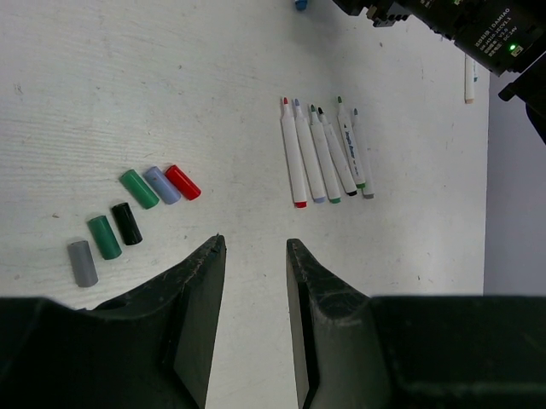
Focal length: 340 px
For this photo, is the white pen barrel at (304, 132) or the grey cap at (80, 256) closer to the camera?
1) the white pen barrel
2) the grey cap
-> 2
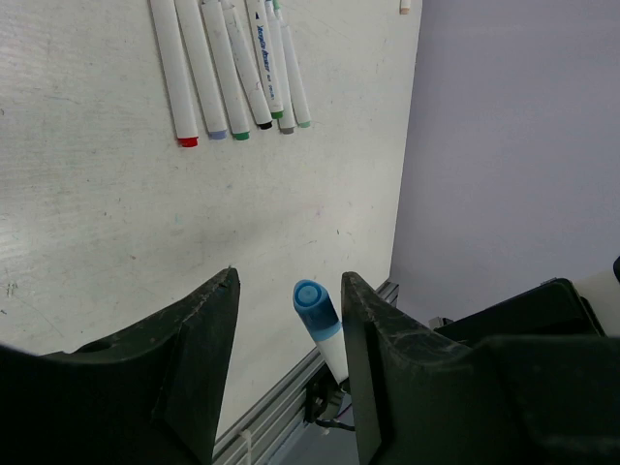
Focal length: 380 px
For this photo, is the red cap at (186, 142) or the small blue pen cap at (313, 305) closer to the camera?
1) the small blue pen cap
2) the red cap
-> 1
